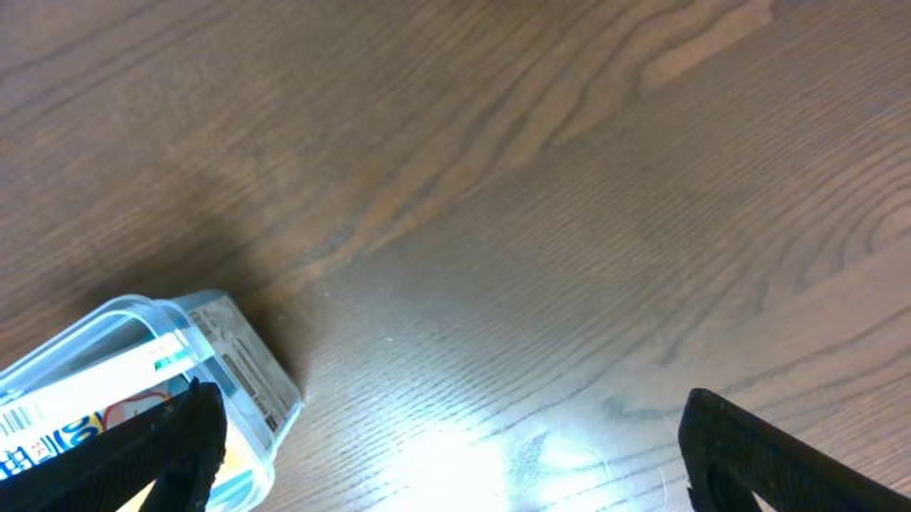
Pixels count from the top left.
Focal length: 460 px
From the hand's current position, the container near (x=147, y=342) is to the left.
The approach depth from the fingertips to the container is about 15.3 cm.
